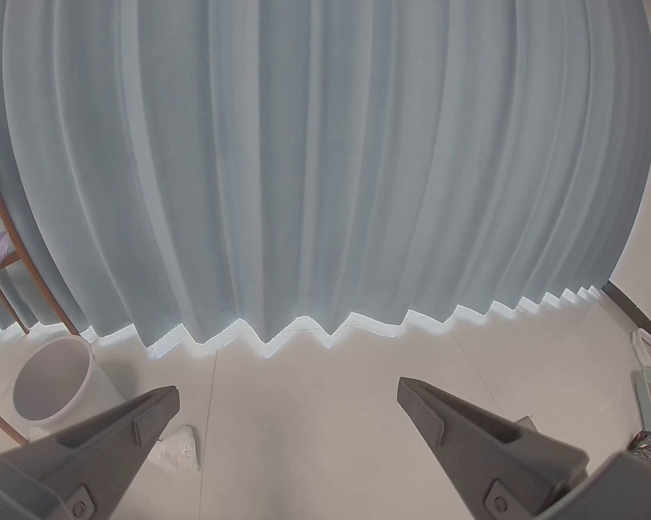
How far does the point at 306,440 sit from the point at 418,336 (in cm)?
50.6

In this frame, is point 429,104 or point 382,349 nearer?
point 429,104

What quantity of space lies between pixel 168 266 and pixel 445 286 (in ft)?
2.50

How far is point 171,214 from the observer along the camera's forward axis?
0.46 m

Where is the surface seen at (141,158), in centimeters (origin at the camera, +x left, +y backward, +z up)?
(35.4, -37.3, 20.7)

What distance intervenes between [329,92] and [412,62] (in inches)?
6.63

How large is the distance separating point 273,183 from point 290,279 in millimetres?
283

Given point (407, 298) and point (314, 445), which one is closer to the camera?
point (314, 445)

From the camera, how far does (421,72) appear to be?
0.38 meters

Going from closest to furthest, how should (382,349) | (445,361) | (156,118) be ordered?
(156,118) → (445,361) → (382,349)

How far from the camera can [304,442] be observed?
0.50 metres

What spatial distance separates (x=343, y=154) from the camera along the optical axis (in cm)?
46.6

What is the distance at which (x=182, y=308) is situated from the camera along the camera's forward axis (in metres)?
0.59

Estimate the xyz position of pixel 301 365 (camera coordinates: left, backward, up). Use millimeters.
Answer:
(71, -714, -332)

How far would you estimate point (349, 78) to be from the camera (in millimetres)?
383

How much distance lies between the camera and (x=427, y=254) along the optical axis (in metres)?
0.61

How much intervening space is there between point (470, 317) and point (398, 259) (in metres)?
0.43

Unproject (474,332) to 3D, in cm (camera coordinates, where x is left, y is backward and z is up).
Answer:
(-50.8, -73.6, -23.7)

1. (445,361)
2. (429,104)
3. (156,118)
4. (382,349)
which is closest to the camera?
(156,118)

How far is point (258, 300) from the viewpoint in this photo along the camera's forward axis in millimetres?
631

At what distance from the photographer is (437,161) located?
0.48 meters

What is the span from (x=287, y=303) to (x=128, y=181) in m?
0.55

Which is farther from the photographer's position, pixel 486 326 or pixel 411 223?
pixel 486 326
